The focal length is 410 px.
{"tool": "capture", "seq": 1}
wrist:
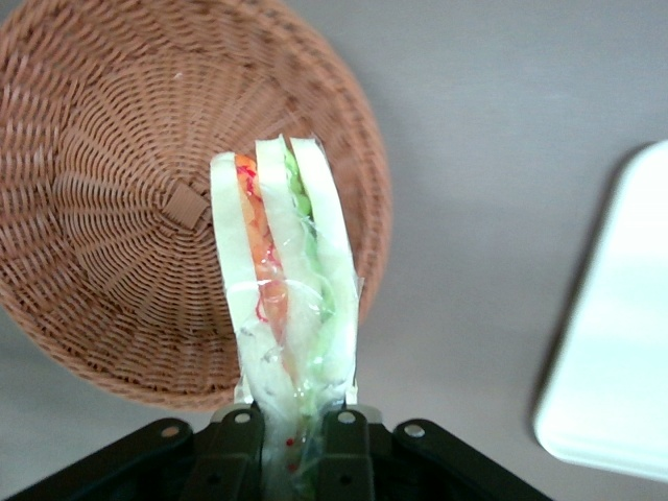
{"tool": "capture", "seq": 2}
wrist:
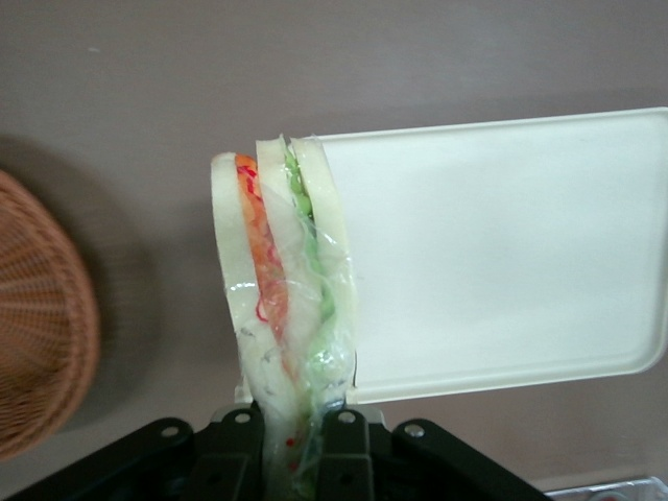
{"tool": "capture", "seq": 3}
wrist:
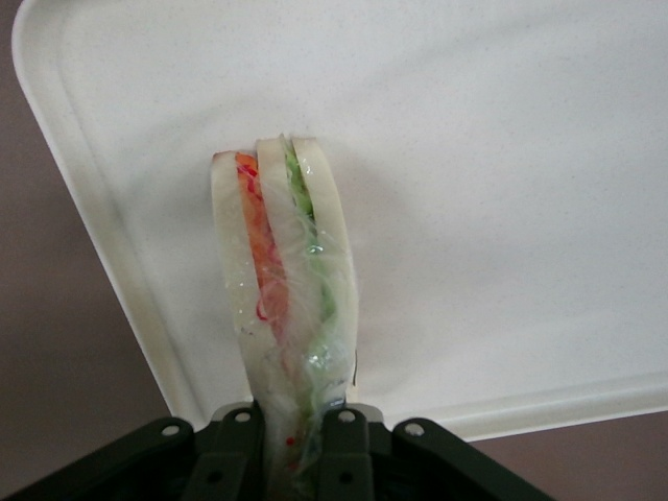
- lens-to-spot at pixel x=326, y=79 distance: 17.7 cm
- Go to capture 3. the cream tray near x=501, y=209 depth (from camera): 20.0 cm
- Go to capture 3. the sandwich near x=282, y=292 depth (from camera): 12.6 cm
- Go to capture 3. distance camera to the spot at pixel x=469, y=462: 9.6 cm
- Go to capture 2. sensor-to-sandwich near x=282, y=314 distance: 12.5 cm
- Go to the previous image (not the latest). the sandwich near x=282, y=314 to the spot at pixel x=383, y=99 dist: 28.2 cm
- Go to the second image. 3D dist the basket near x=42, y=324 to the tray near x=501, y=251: 43.9 cm
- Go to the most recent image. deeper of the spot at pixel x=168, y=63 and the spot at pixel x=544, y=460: The spot at pixel x=544, y=460
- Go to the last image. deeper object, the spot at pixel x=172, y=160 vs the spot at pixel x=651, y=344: The spot at pixel x=651, y=344
